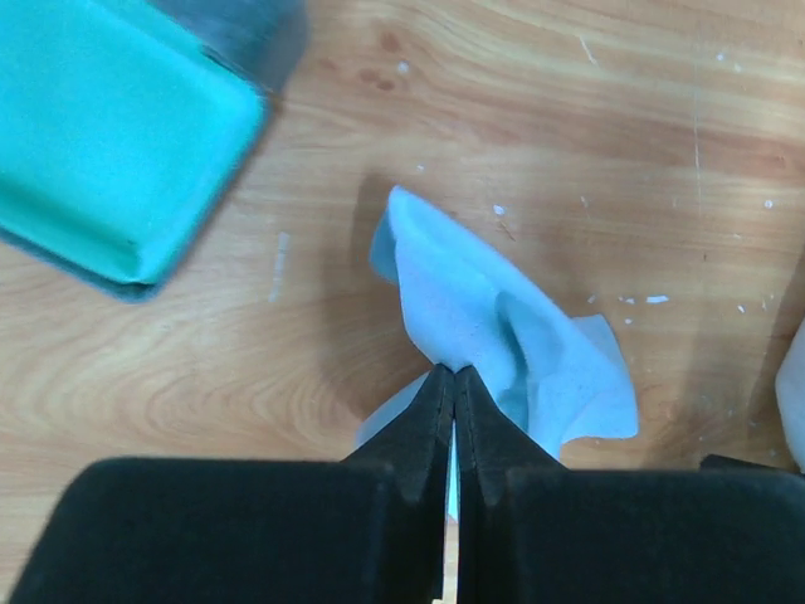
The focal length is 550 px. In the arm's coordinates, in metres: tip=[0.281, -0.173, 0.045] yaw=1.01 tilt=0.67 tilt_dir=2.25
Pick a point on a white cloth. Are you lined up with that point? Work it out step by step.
White cloth: at (483, 321)
Spot straight below the gripper: (431, 338)
Gap right in the image ≈ 0.010 m
Gap up in the image ≈ 0.013 m
Image right, in the arm's axes = (cos(yaw), sin(yaw)) = (cos(1.01), sin(1.01)) = (0.532, 0.847)
Image up, in the arm's axes = (-sin(yaw), cos(yaw)) = (-0.847, 0.532)
Move = gap right × image right + gap up × image up = 0.010 × (0.532, 0.847) + 0.013 × (-0.847, 0.532) = (-0.006, 0.015) m
Target = tip + move = (0.281, -0.173) + (-0.006, 0.015) = (0.275, -0.158) m
Length of the move = √((-0.006)² + 0.015²) = 0.016 m
Lined up (within 0.02 m)? 0.016 < 0.02, so yes
